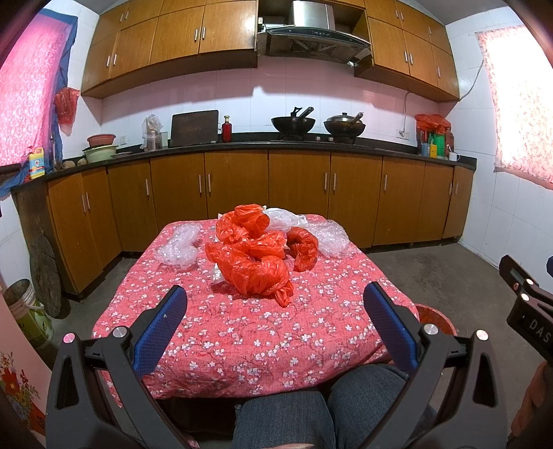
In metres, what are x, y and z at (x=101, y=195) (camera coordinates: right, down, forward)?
(-1.163, -0.192, 1.057)

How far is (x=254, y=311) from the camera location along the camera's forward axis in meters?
0.306

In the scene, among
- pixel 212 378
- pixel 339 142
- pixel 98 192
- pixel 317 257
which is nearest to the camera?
pixel 212 378

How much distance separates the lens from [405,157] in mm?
1224

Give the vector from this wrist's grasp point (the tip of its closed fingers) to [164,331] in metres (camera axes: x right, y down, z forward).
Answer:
(-0.054, 0.017, -0.047)

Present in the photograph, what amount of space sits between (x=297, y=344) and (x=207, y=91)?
74.02 inches

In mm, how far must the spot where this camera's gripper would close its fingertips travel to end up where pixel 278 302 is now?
212

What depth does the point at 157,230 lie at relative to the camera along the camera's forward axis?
127.0cm

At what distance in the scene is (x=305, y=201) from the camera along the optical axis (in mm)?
1290

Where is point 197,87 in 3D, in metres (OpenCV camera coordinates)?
(-0.669, -1.167, 1.458)

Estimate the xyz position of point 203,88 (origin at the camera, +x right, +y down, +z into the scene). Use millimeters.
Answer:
(-618, -1152, 1467)

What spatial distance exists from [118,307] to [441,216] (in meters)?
2.044

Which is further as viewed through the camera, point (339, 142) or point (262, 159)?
point (339, 142)

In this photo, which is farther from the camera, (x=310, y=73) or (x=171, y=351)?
(x=310, y=73)

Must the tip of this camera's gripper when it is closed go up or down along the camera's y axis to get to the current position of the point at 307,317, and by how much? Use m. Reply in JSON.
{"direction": "down", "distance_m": 0.103}

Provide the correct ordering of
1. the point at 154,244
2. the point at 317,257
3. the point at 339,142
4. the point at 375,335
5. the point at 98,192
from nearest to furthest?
the point at 375,335 → the point at 317,257 → the point at 154,244 → the point at 98,192 → the point at 339,142

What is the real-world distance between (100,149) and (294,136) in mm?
1594

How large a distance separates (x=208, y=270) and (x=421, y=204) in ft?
5.237

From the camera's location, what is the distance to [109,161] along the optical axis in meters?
1.066

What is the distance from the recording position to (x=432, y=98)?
1513 mm

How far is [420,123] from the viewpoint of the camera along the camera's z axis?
5.171 ft

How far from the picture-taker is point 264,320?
0.943 ft

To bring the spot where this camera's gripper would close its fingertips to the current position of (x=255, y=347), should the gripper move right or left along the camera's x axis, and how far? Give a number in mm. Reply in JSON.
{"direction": "left", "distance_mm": 27}

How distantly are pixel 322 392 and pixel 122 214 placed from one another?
1532mm

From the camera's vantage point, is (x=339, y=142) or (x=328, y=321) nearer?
(x=328, y=321)

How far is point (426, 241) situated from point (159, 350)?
210.1cm

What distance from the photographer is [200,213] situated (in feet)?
4.126
